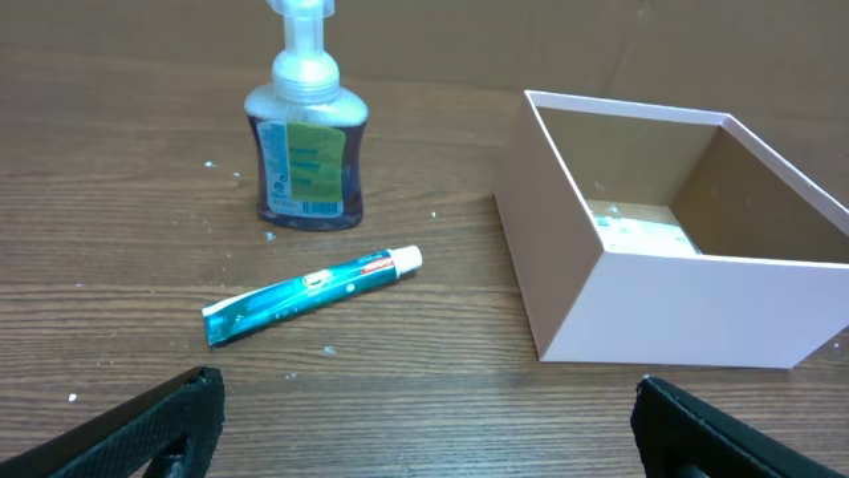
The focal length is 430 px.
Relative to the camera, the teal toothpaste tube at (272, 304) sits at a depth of 27 centimetres.
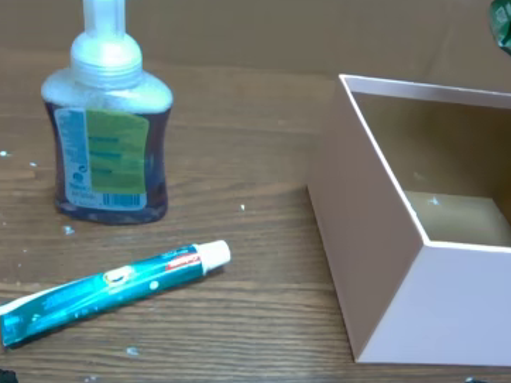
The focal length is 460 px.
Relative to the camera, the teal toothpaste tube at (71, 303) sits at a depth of 27 centimetres.
